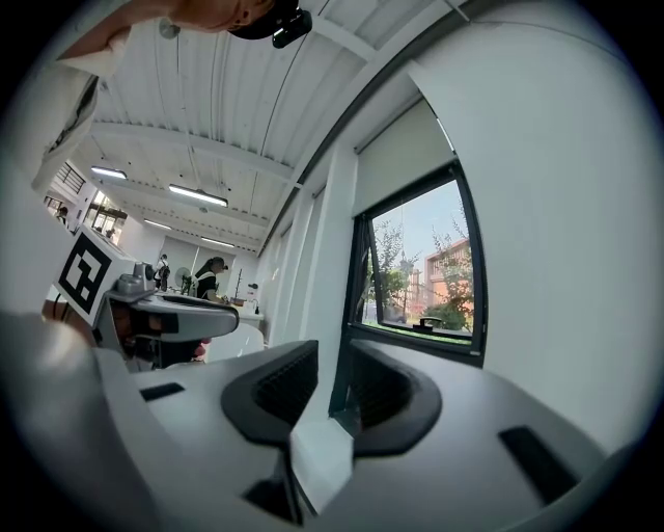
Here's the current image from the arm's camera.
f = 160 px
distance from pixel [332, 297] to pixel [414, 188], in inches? My estimate is 30.3 in.
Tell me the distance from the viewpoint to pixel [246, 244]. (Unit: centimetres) Roughly 395.6 cm.
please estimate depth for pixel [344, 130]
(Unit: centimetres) Roughly 112.1 cm.
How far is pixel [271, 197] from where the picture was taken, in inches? That's 104.3 in.
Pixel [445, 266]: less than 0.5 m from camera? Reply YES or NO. NO.
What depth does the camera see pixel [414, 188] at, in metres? Somewhere near 0.732 m.
